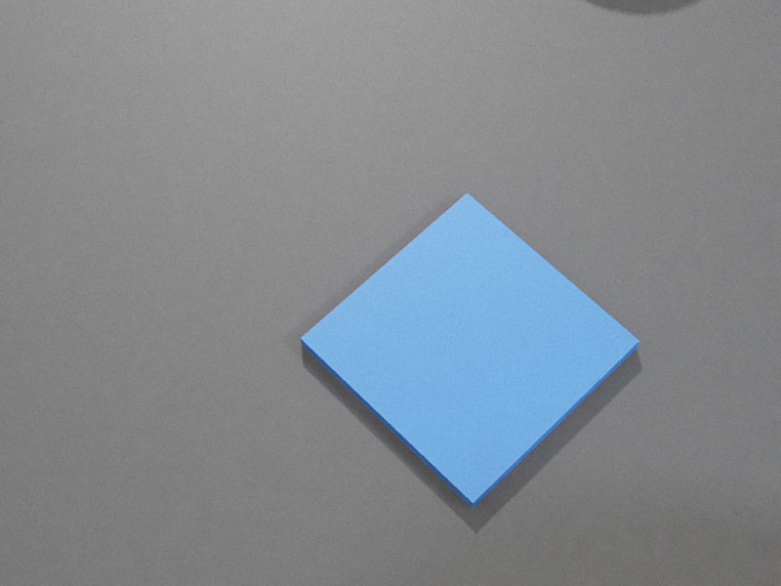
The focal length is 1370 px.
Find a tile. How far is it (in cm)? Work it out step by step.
Location: (469, 348)
Edges: (388, 261), (554, 427)
Apparent span = √((554 − 388)² + (427 − 261)²) = 235 px
Physical span ≈ 5.4 cm
Distance from the camera = focal length × physical span / apparent span = 1370 × 5.4 / 235 = 31.5 cm
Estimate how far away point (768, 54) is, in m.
0.35
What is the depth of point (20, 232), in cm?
32.6
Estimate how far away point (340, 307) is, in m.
0.31
